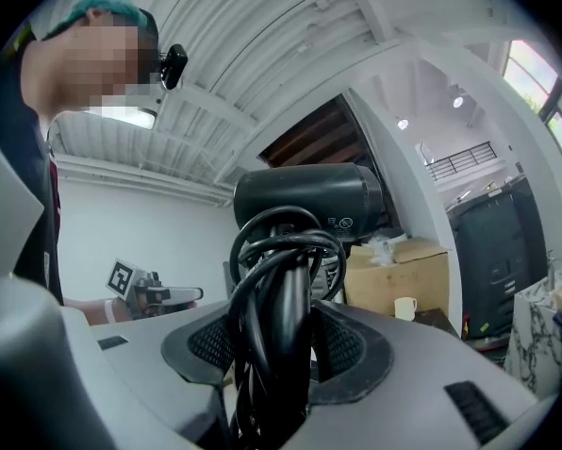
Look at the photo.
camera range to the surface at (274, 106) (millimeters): 1285
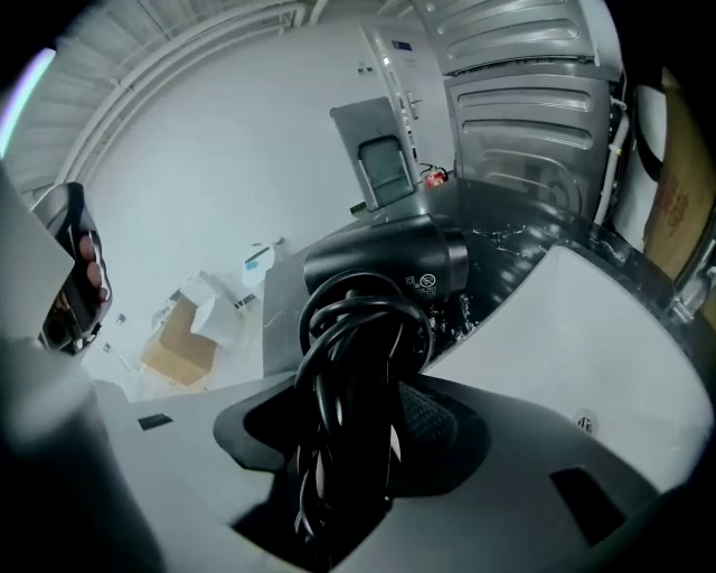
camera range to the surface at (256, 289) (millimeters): 1272
